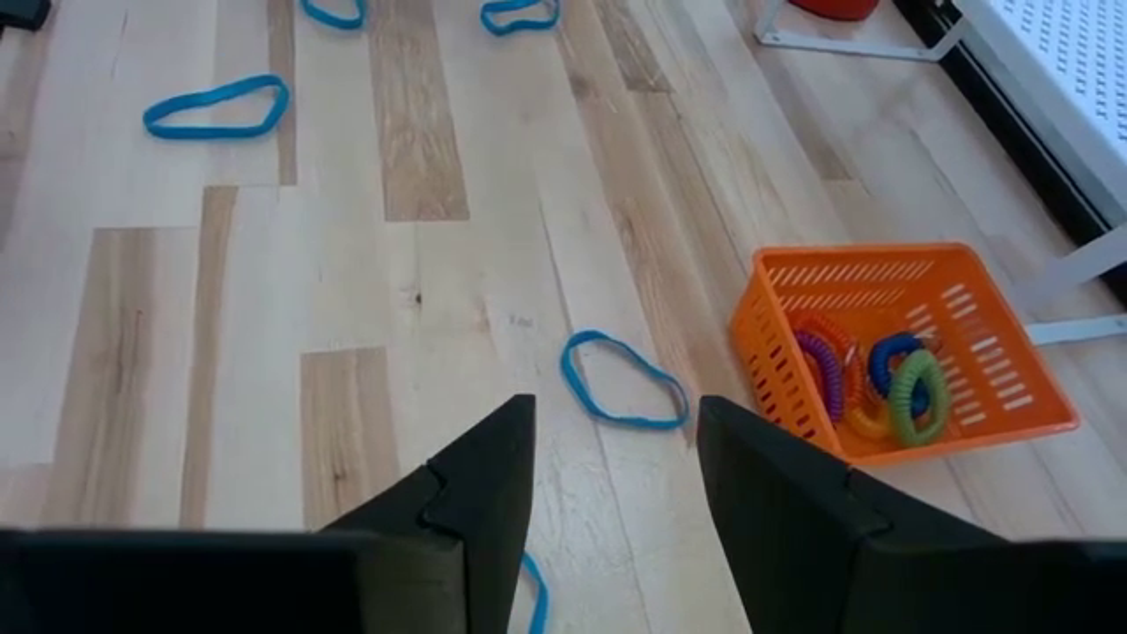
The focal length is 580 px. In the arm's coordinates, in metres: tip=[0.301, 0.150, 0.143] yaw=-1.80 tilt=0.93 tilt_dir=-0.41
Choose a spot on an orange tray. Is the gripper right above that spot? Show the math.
Orange tray: at (890, 289)
Where the gripper would land: (504, 557)
Offset right in the image: about 0.222 m
Offset up in the image: about 0.154 m
Image right, in the arm's axes = (cos(yaw), sin(yaw)) = (cos(-1.80), sin(-1.80)) = (-0.227, -0.974)
Image up, in the arm's axes = (-sin(yaw), cos(yaw)) = (0.974, -0.227)
Move = offset right * image right + offset up * image up = 0.222 * (-0.227, -0.974) + 0.154 * (0.974, -0.227) = (0.100, -0.251) m
New position = tip + move = (0.301, 0.150) + (0.100, -0.251) = (0.401, -0.101) m
Length of the move = sqrt(0.100^2 + (-0.251)^2) = 0.270 m
Lined up (within 0.02 m)? 0.270 >= 0.02, so no
